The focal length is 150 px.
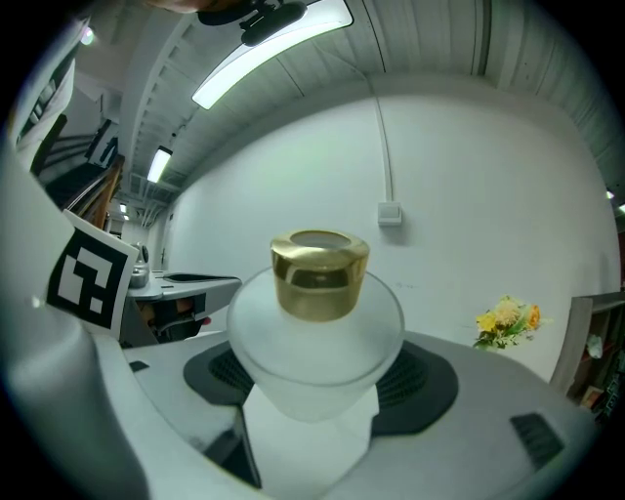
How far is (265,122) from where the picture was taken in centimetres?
103.6

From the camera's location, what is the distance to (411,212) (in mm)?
514

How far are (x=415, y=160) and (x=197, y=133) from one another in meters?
2.199

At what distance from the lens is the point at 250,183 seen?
37.62 inches

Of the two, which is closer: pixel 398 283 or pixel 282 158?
pixel 398 283

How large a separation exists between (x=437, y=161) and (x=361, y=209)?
1.354 ft

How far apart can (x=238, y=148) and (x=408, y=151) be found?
1402 mm

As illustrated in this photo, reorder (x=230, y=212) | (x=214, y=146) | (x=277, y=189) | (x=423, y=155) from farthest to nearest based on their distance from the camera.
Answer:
(x=214, y=146) > (x=230, y=212) > (x=277, y=189) > (x=423, y=155)

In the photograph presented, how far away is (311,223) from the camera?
0.700 metres

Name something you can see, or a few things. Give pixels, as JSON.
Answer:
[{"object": "gold cap", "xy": [318, 273]}]

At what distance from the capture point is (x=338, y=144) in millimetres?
690

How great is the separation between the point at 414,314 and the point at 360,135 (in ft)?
2.863

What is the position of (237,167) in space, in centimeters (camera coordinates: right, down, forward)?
(-66.5, -71.7, 107.9)

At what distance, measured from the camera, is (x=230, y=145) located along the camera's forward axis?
1241 millimetres

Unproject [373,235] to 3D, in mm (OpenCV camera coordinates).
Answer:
(234, -62, 570)

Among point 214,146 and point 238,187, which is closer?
point 238,187

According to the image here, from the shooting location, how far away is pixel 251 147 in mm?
1042

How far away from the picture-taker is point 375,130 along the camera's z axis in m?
0.607
